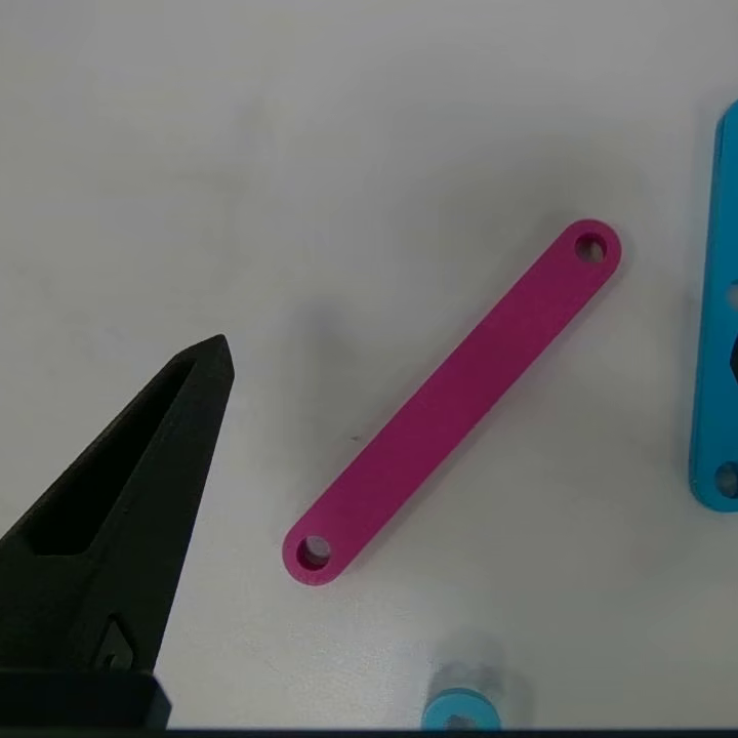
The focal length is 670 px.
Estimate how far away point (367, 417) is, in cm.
18.8
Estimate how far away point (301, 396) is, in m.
0.19
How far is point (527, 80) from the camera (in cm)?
19.9
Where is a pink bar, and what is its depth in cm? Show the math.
Location: (565, 278)
Edge pixels: (293, 575), (610, 227)
Span in the image = √((610 − 293)² + (575 − 227)²) = 471 px
Physical span ≈ 12.7 cm
Depth = focal length × physical span / span in the image = 670 × 12.7 / 471 = 18.1 cm
